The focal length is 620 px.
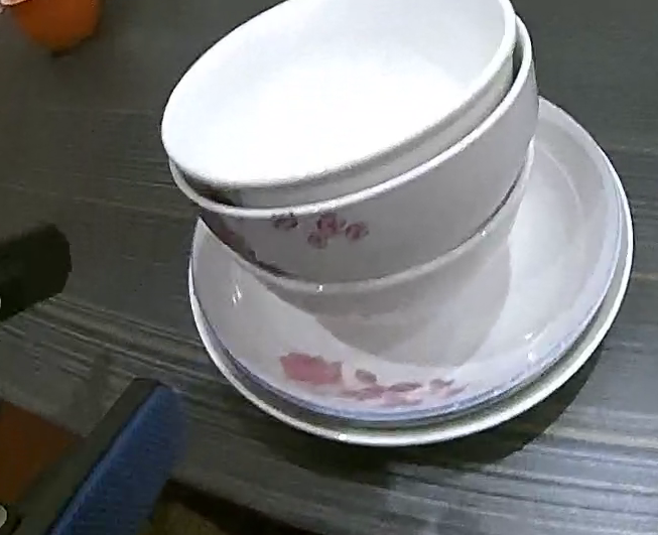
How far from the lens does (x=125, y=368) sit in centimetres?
28.7

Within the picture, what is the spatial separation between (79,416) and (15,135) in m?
0.268

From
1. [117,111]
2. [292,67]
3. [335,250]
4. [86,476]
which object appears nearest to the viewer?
[86,476]

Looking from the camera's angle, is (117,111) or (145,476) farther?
(117,111)

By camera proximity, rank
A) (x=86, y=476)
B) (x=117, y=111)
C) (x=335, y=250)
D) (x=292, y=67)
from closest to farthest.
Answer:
(x=86, y=476) → (x=335, y=250) → (x=292, y=67) → (x=117, y=111)

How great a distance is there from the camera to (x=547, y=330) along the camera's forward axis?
21.4 cm

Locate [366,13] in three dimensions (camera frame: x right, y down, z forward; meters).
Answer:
(0.011, -0.090, 0.206)

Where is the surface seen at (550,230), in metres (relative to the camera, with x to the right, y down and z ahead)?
(0.091, -0.015, 0.245)

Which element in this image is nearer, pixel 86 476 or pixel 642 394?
pixel 86 476

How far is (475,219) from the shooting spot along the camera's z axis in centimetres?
16.9

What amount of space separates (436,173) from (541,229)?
11.8cm

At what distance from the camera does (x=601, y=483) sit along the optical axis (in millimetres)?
201

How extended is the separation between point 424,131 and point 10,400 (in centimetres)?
26.7

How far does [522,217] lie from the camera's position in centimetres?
25.5

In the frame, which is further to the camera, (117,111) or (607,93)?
(117,111)

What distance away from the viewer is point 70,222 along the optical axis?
35.9cm

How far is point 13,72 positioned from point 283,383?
471 millimetres

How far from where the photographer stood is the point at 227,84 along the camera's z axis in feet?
0.667

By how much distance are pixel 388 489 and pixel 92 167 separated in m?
0.281

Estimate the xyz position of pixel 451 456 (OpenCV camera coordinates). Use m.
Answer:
(0.044, 0.073, 0.224)

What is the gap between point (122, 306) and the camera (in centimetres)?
30.9

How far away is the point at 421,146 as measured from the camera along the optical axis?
144 mm

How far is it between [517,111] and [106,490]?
0.442ft
